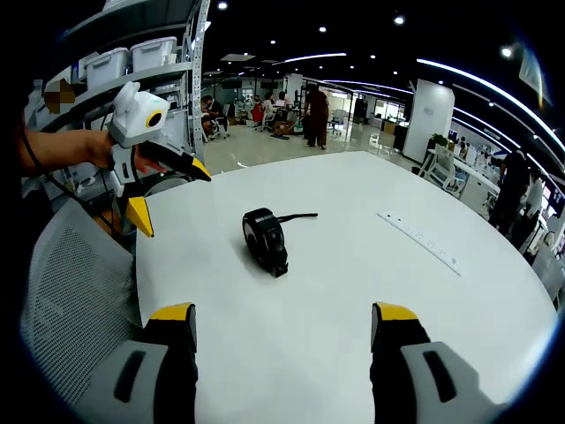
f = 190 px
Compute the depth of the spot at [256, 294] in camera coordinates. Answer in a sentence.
From where the picture was taken, the spot at [256, 294] is about 10.4 inches away.

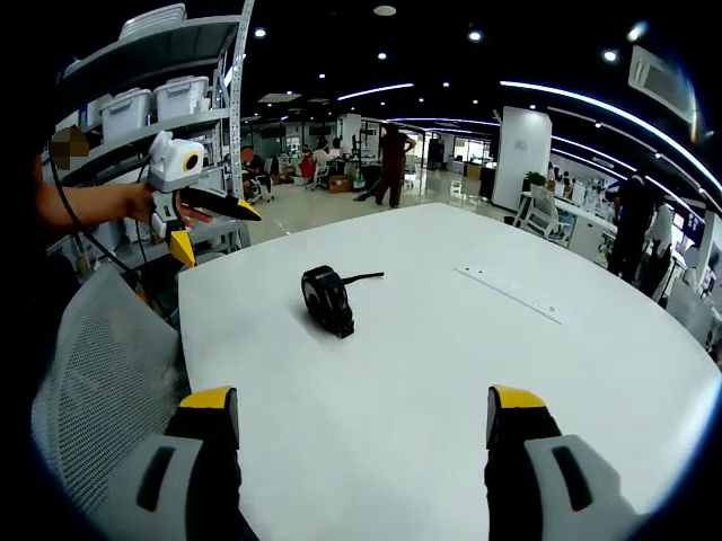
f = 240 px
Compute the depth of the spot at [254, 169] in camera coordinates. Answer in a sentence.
From where the picture was taken, the spot at [254, 169] is about 153.8 inches away.

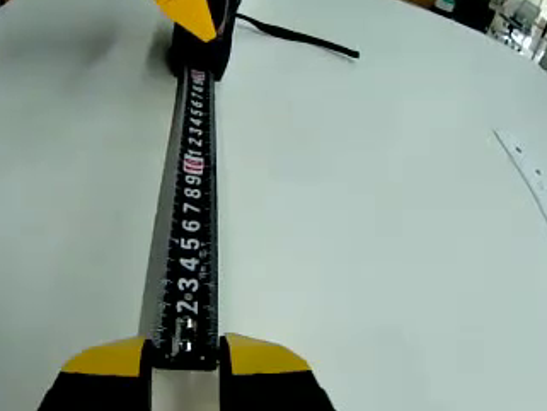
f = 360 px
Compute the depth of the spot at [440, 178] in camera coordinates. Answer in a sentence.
From where the picture was taken, the spot at [440, 178] is about 10.1 inches away.

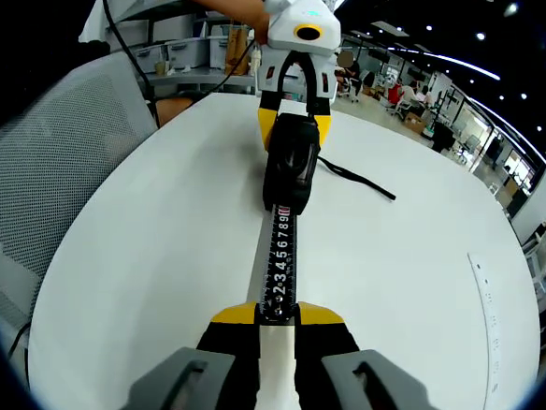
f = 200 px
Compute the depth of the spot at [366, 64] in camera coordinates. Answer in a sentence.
From where the picture was taken, the spot at [366, 64] is about 157.5 inches away.

